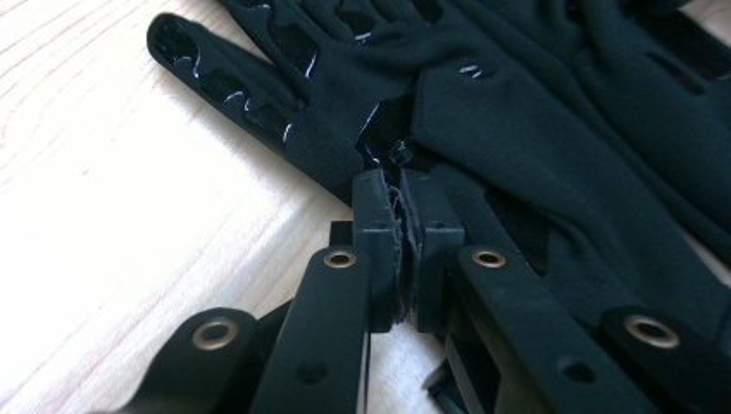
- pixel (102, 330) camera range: 0.10m.
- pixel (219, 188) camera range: 0.12m.
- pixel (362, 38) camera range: 0.14m.
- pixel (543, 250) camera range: 0.12m.
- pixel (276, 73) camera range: 0.12m.
